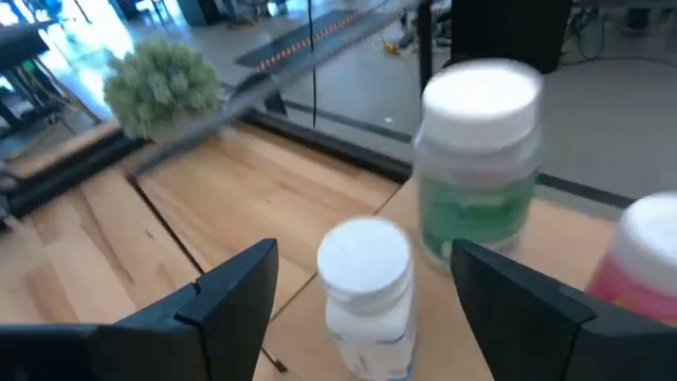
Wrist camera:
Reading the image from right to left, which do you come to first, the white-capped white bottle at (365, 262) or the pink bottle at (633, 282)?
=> The pink bottle
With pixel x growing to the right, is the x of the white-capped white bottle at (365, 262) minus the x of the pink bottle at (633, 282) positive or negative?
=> Negative
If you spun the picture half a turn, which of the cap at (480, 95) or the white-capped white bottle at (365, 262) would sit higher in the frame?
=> The white-capped white bottle
